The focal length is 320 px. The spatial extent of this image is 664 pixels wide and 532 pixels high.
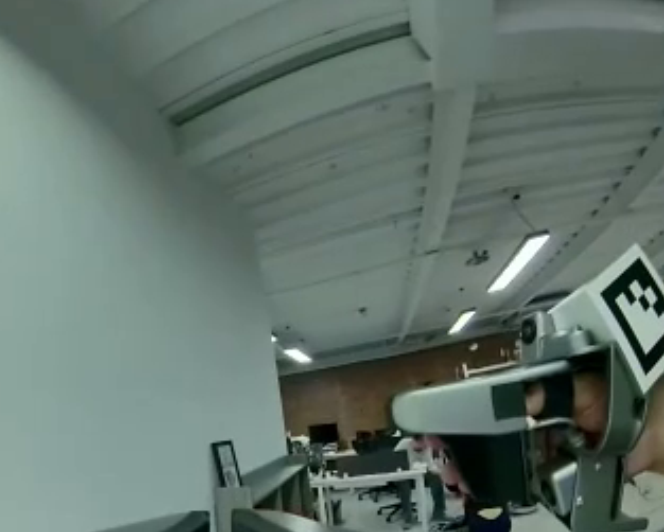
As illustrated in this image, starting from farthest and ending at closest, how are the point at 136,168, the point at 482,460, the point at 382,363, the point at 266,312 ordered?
the point at 382,363 → the point at 266,312 → the point at 136,168 → the point at 482,460

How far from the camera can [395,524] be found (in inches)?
131.05

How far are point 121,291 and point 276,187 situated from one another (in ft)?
4.934

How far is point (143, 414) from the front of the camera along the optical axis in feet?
2.030

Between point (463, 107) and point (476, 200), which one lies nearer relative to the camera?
point (463, 107)

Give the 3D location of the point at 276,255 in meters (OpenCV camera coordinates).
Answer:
(-0.468, -0.101, 2.843)

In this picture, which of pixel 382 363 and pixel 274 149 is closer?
pixel 274 149

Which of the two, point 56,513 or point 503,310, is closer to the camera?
point 56,513

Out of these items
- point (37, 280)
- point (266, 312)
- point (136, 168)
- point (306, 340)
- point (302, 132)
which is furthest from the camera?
point (306, 340)

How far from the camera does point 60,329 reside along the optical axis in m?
0.464

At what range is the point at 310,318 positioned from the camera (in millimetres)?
4400

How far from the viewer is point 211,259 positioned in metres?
1.374

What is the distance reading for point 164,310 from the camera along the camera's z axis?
0.871 m

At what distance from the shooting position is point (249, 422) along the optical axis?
4.112 ft

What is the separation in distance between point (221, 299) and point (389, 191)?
1.533 meters

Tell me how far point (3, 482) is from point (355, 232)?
8.964 ft

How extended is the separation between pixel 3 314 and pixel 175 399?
21.48 inches

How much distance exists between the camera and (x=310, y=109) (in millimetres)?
1385

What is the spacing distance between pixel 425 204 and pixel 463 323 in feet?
9.565

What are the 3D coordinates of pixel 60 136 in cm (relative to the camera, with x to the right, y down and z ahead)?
(-63.0, -38.0, 62.9)

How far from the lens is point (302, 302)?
3950 millimetres

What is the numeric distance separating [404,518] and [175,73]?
489.9 cm

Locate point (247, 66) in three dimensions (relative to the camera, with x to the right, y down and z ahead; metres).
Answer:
(-0.300, -0.871, 1.328)
